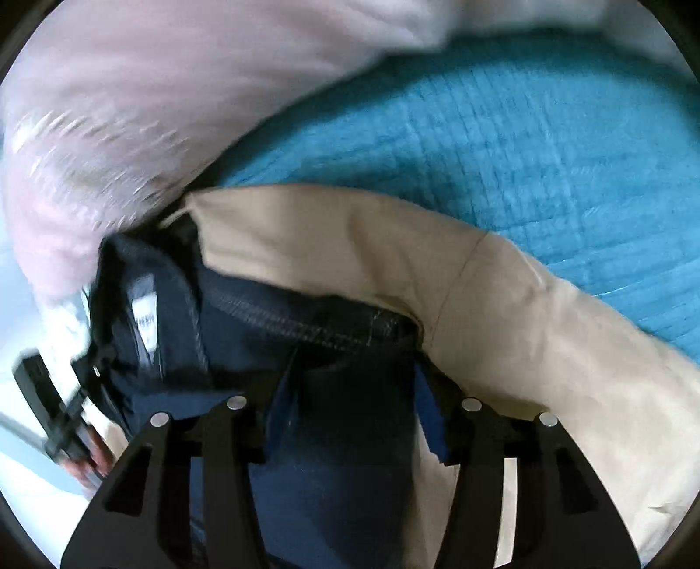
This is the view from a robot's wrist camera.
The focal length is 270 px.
the surface at [432, 190] depth estimate: 104 mm
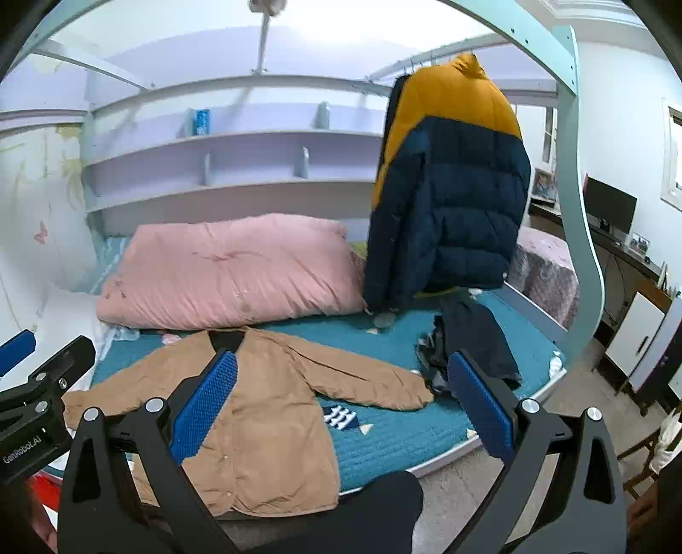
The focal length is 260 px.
the surface at [517, 145] depth estimate: 627 mm
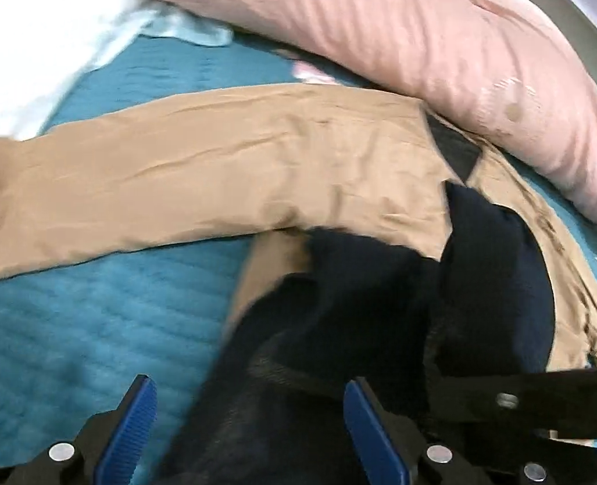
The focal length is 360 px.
the surface at [202, 378] depth estimate: 215 mm
